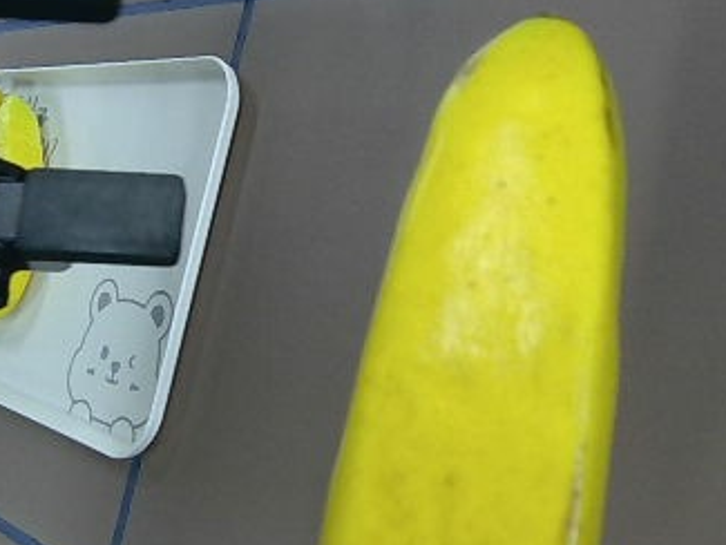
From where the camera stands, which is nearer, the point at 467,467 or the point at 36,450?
the point at 467,467

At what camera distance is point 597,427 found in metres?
0.12

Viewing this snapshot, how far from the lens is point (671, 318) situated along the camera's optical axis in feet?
1.39

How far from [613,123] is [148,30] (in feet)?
2.18

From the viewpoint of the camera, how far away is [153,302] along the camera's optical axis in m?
0.67

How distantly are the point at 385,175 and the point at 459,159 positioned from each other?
420 mm

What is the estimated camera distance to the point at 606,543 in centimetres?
42.2

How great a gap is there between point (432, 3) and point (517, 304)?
1.506 feet

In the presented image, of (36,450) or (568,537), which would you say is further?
(36,450)

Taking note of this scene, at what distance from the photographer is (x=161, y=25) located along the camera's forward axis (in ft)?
2.43

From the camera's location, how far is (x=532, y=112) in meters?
0.14

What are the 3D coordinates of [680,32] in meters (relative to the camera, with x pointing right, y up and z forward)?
(0.136, 0.103, 0.451)

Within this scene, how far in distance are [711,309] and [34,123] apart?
58.8cm

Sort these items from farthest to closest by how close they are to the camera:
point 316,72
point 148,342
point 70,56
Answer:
point 70,56
point 148,342
point 316,72

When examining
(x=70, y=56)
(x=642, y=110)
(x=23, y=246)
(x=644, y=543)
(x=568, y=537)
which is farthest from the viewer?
(x=70, y=56)

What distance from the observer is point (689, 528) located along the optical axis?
1.316ft

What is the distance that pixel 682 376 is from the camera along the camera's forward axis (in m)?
0.42

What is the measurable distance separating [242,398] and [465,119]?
472mm

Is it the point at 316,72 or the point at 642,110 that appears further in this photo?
the point at 316,72

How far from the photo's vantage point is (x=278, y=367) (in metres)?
0.58

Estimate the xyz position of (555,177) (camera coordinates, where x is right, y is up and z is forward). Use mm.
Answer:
(24, 12, 130)

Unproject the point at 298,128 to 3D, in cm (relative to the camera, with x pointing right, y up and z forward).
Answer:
(-3.9, 8.5, 61.2)

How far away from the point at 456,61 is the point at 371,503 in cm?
43.6
